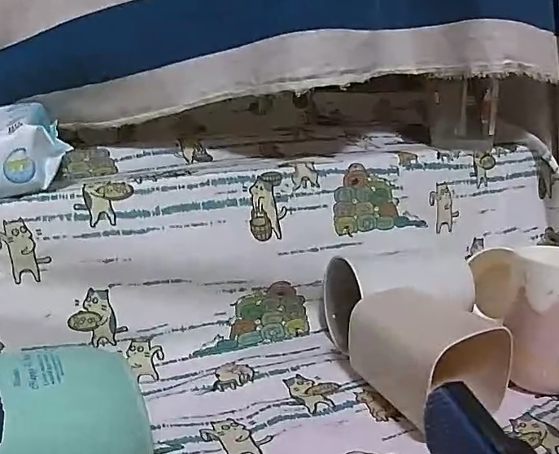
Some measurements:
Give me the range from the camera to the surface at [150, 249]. 37 centimeters.
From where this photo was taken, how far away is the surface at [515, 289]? About 32 centimeters.
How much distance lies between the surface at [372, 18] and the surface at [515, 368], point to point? About 32 centimeters, straight-line.
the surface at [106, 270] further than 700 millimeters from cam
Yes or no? no
